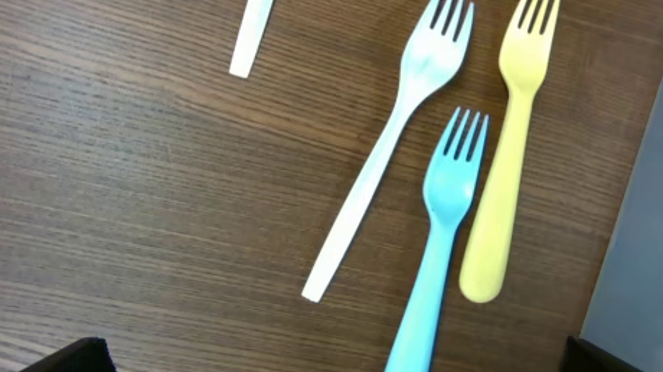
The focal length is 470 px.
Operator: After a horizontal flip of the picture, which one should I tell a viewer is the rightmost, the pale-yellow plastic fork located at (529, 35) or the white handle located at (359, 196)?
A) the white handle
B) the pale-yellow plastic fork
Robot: A) the white handle
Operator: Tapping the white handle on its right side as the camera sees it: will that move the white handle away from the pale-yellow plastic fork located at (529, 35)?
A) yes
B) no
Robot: A) yes
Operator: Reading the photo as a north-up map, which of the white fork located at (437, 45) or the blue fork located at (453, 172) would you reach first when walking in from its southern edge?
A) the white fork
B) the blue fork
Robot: B) the blue fork
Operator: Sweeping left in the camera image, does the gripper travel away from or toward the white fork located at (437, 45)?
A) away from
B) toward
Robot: A) away from
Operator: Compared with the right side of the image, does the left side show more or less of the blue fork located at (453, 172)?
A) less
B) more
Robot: A) less
